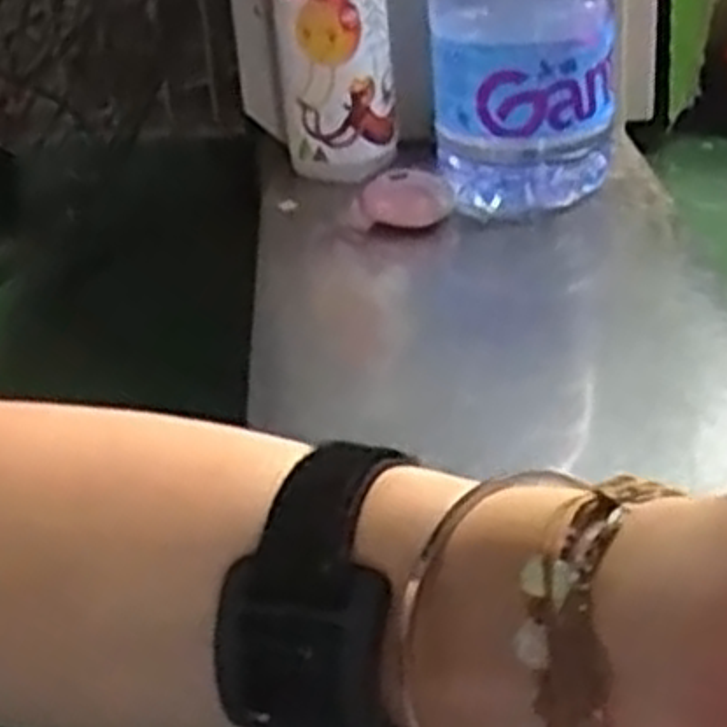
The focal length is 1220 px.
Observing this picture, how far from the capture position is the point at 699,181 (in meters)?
0.763

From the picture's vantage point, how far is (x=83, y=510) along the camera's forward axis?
0.271 metres

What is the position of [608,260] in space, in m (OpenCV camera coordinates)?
(0.132, -0.056, 0.653)

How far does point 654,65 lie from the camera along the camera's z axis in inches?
29.96

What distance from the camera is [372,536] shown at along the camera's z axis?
234mm

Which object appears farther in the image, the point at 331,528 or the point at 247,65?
the point at 247,65

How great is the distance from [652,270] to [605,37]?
0.138 metres

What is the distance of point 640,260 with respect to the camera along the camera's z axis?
0.643 meters

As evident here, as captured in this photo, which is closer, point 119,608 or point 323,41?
point 119,608

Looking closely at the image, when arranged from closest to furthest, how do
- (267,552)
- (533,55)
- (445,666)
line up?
(445,666), (267,552), (533,55)

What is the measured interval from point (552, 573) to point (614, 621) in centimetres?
1.4

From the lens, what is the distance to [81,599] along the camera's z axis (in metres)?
0.263

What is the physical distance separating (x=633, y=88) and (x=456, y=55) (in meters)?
0.167

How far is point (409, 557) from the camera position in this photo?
23.0cm

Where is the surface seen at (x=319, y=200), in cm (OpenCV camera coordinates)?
(-2.7, -10.1, 75.7)

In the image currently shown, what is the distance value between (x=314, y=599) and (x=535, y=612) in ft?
0.153

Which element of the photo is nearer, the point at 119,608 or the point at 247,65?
the point at 119,608

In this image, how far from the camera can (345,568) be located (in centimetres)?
23.4

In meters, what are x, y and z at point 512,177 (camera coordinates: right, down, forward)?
(0.085, -0.106, 0.688)

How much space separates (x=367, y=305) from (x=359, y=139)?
0.103 meters

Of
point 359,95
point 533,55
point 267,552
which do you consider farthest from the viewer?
point 359,95

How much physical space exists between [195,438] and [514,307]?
420 mm

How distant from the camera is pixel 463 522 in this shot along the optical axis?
22.3 cm
